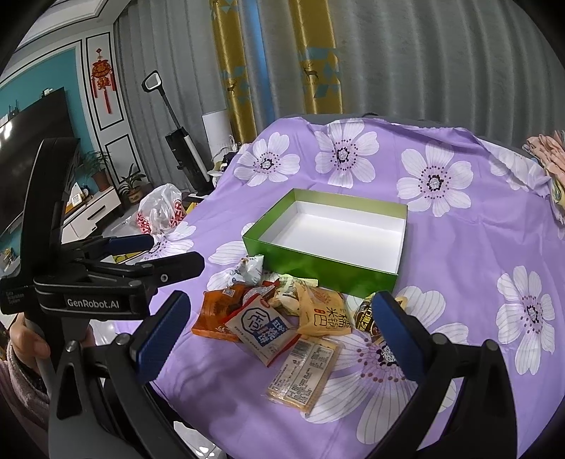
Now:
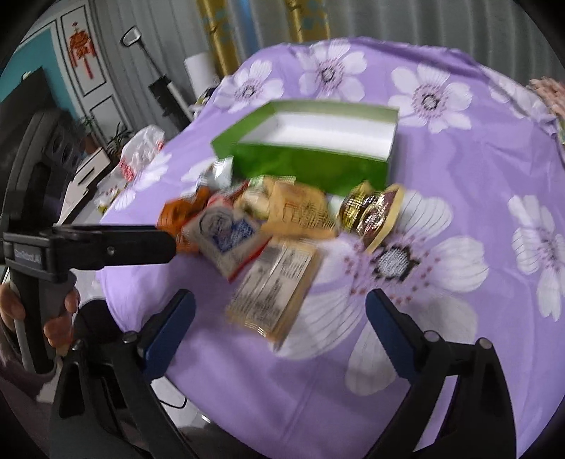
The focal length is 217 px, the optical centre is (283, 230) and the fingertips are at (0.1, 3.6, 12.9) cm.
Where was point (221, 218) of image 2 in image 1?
[259, 317]
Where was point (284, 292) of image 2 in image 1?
[313, 378]
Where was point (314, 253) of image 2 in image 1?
[336, 347]
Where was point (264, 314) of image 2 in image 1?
[299, 394]
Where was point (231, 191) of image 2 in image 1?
[265, 291]
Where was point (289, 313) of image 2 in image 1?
[317, 392]
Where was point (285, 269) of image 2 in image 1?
[314, 361]
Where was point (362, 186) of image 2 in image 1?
[375, 296]
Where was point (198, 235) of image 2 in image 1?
[241, 330]
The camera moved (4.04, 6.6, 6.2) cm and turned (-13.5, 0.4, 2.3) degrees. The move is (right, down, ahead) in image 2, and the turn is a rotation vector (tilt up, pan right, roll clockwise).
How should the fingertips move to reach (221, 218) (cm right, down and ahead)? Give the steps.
In image 1: (259, 317)
Lens distortion: too large to triangulate
Depth by eye ~ 24.6 cm
Right of the camera ~ -7.3 cm
Down from the camera ~ -1.4 cm
Offset = (right, down, depth) - fingertips = (-7.3, -1.4, 24.6) - (0.1, 3.6, 12.9) = (-7.4, -5.0, 11.7) cm
Between the fingers? no
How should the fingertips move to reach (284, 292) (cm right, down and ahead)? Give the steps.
In image 1: (313, 378)
Lens distortion: too large to triangulate
Depth by eye ~ 18.7 cm
Right of the camera ~ 0.1 cm
Down from the camera ~ 5.5 cm
Offset = (right, down, depth) - fingertips = (0.1, 5.5, 18.7) - (0.1, 3.6, 12.9) = (0.0, 1.9, 5.8) cm
Between the fingers? no
